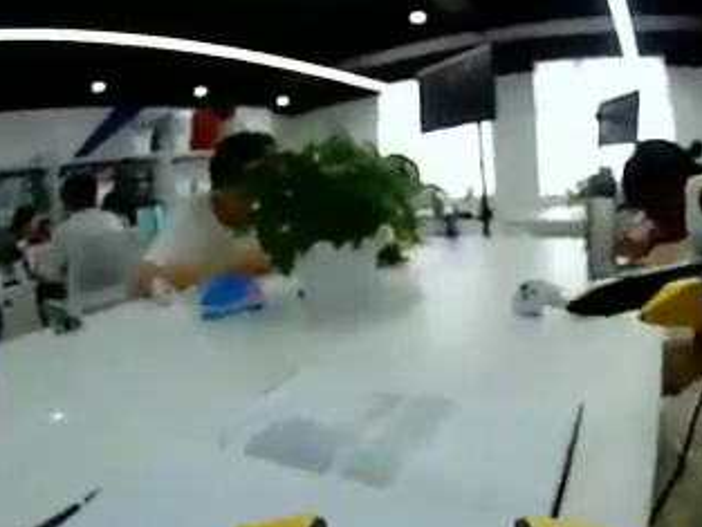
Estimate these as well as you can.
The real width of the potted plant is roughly 255 millimeters.
